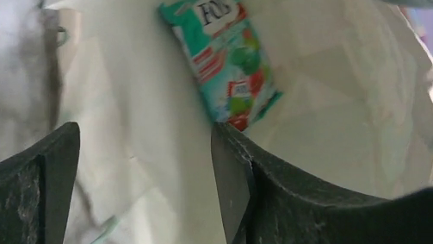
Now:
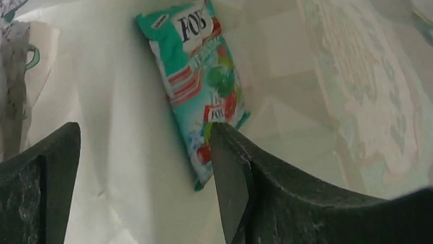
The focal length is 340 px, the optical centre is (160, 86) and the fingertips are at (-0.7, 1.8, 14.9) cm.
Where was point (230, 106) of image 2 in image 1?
[255, 83]
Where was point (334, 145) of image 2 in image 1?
[366, 117]
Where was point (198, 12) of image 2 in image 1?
out of view
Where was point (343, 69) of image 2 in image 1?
[368, 40]
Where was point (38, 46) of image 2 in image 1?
[66, 28]
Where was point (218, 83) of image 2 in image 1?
[242, 62]
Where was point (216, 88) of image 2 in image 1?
[240, 66]
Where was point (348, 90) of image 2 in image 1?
[374, 60]
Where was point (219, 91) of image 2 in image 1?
[244, 69]
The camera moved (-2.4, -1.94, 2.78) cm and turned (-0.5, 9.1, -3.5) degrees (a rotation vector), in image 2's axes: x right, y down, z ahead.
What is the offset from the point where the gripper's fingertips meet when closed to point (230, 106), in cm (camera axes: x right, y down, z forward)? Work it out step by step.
Match in image 1: (255, 83)
Lens distortion: small
With the camera's turn undone = (255, 83) rotated by (0.5, -9.1, 3.5) degrees = (199, 84)
Disparity in x = 199 - 230 = -31 px
Pixels from centre = 199 - 160 = 39 px
Depth = (focal length * move right - pixels from centre * move ahead) / disparity = (340 * (-2.4) - 39 * 2.78) / (-31) = (-816 - 108.42) / (-31) = -924.42 / (-31) = 29.8 cm
Right of the camera = (x - centre x) * depth / focal length = (230 - 160) * 29.8 / 340 = 6.1 cm
Down from the camera = (y - centre y) * depth / focal length = (106 - 86) * 29.8 / 340 = 1.8 cm
From the fingertips = (right, down, depth) - fingertips = (6.1, 1.8, 29.8) - (-0.7, 1.8, 14.9) = (6.8, 0.0, 14.9) cm
Between the fingers? no
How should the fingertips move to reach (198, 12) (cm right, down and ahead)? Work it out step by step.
Match in image 1: out of view, so can't triangulate
Depth ≈ 31.1 cm
Right of the camera = (x - centre x) * depth / focal length = (198 - 160) * 31.1 / 340 = 3.5 cm
Down from the camera = (y - centre y) * depth / focal length = (12 - 86) * 31.1 / 340 = -6.8 cm
From the fingertips = (right, down, depth) - fingertips = (3.5, -6.8, 31.1) - (-0.7, 1.8, 14.9) = (4.2, -8.6, 16.2) cm
Between the fingers? no
